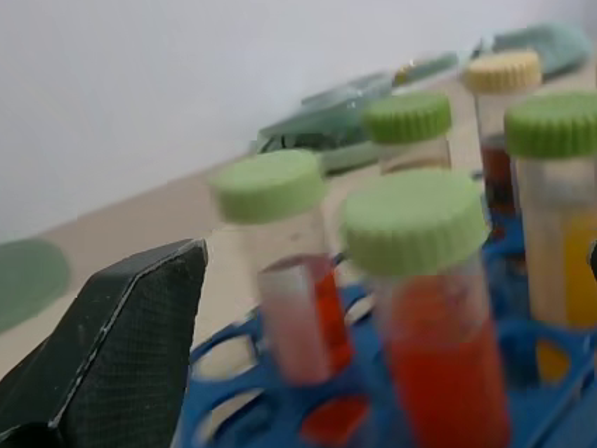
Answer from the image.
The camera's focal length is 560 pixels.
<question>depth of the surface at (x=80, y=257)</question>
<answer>roughly 508mm</answer>
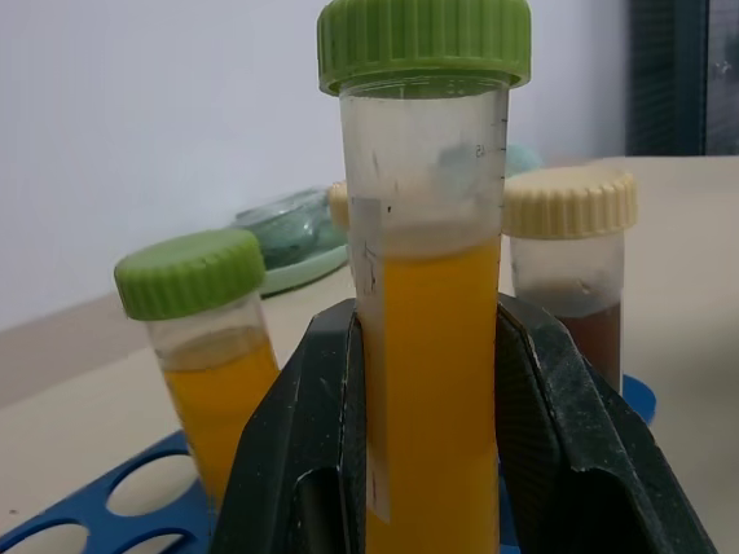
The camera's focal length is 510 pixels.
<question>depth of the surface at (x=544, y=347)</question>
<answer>roughly 73mm</answer>
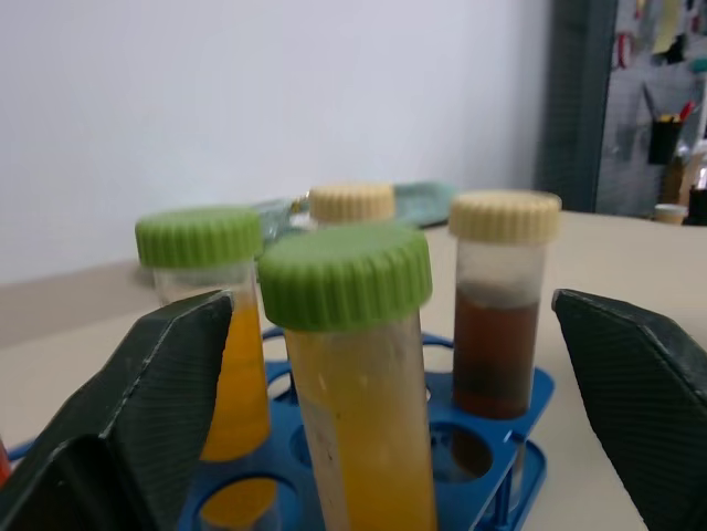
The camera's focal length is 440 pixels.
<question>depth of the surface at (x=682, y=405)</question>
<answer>roughly 61mm</answer>
